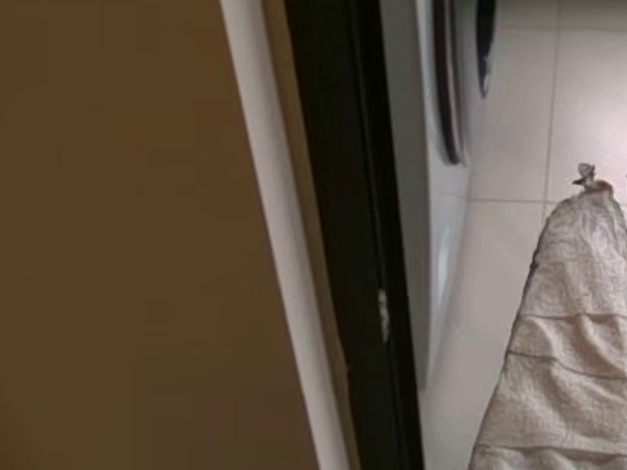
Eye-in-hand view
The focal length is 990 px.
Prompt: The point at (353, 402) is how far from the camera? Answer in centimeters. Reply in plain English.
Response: Measured from the camera, the point at (353, 402) is 80.4 centimeters away.

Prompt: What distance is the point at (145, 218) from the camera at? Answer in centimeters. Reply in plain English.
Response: The point at (145, 218) lies at roughly 59.3 centimeters from the camera.

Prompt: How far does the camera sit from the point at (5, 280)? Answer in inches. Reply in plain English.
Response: Looking through the camera, the point at (5, 280) is about 25.5 inches away.

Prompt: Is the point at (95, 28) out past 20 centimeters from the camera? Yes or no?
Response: yes

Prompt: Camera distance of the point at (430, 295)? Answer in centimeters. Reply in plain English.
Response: The camera sees the point at (430, 295) at a depth of 110.1 centimeters.

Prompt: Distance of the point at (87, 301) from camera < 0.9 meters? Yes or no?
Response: yes

